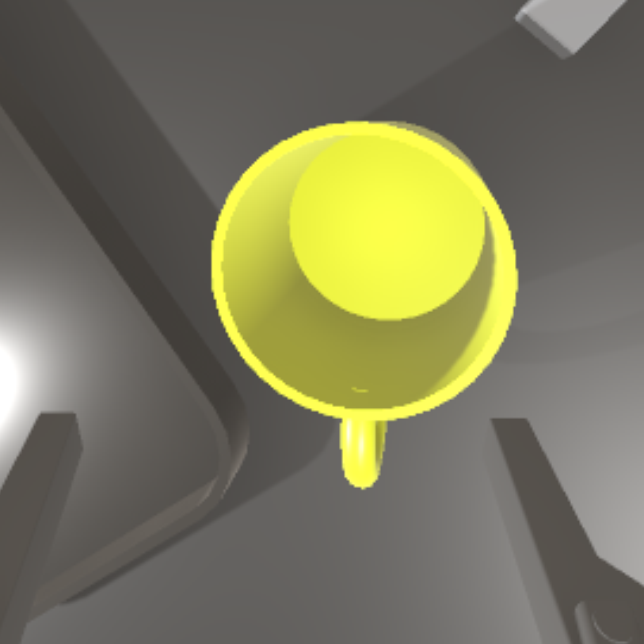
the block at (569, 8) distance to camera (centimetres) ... 20.4
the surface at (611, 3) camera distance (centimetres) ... 20.1
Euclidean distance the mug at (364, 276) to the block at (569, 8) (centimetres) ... 11.8
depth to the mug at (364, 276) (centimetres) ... 26.1
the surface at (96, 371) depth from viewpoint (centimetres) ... 29.7
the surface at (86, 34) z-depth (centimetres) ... 25.5
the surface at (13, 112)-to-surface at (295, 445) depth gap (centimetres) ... 4.3
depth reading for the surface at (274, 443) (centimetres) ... 29.4
